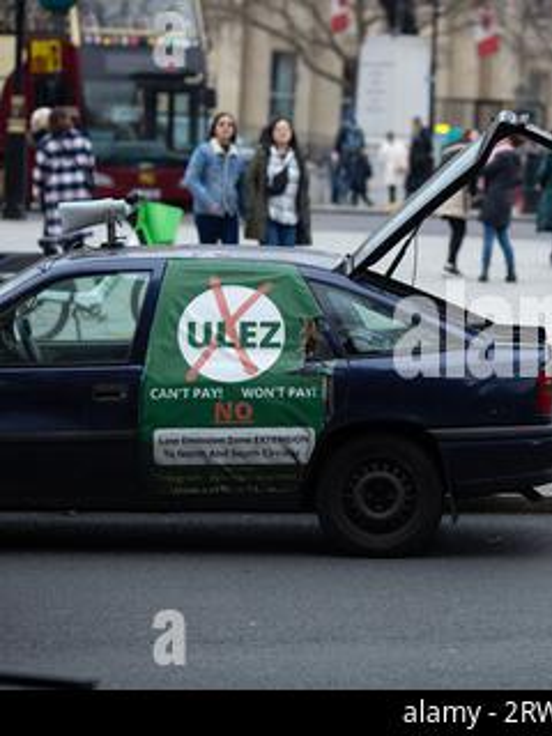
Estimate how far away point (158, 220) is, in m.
16.36
